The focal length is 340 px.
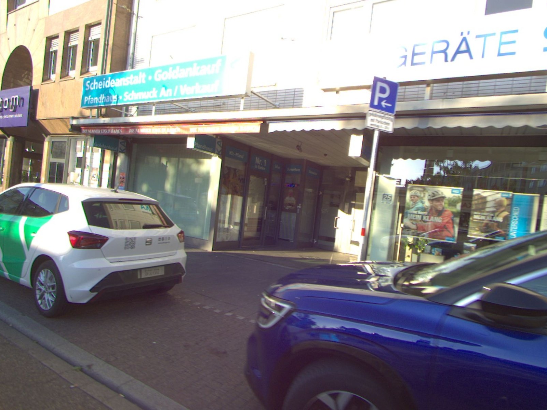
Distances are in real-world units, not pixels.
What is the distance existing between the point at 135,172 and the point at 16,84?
9.54 m

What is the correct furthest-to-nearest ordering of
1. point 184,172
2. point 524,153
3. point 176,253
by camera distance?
point 184,172, point 524,153, point 176,253

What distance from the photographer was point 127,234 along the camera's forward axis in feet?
13.0

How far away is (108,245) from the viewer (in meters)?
3.76

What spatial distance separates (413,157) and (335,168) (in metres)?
4.18

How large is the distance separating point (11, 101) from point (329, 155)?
510 inches

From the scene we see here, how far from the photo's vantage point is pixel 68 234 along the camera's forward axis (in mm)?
3741

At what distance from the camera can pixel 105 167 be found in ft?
38.4

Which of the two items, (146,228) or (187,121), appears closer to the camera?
(146,228)

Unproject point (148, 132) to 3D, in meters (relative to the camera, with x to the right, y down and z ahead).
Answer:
(-3.11, -1.74, 8.55)

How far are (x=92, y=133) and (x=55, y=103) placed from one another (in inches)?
170

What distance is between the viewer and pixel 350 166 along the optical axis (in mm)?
11644

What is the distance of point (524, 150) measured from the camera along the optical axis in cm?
611

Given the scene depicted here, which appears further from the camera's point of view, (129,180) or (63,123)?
(63,123)

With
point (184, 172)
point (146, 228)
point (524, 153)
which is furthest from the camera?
point (184, 172)

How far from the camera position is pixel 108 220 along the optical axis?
385 centimetres

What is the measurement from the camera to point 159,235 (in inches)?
171

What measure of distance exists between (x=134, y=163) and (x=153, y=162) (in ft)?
3.05

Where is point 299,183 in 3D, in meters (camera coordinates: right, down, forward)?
(0.88, -0.69, 11.33)

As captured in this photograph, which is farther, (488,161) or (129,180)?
(129,180)

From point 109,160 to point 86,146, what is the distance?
1.68 metres

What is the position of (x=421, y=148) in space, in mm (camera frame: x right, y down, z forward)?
(3051, -1126, 6913)

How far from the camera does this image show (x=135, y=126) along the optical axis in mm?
8819
